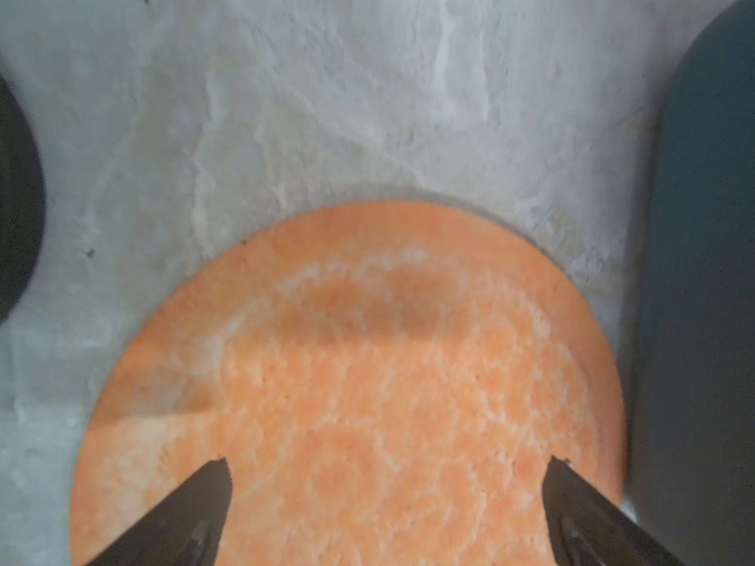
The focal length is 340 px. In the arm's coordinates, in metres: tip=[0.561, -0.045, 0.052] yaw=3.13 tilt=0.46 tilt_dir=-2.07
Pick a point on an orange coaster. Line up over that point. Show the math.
Orange coaster: at (352, 381)
Going straight down, the gripper lands at: (376, 418)
Gap right in the picture ≈ -0.008 m
Gap up in the picture ≈ 0.014 m
Picture right, in the arm's axes = (cos(yaw), sin(yaw)) = (cos(3.13), sin(3.13)) = (-1.000, 0.012)
Picture up, in the arm's axes = (-sin(yaw), cos(yaw)) = (-0.012, -1.000)
Move = gap right · picture right + gap up · picture up = -0.008 · (-1.000, 0.012) + 0.014 · (-0.012, -1.000) = (0.008, -0.014) m
New position = tip + move = (0.561, -0.045) + (0.008, -0.014) = (0.569, -0.059) m
Distance to move = √(0.008² + (-0.014)²) = 0.016 m
Lined up to begin with (within 0.02 m)? 0.016 < 0.02, so yes
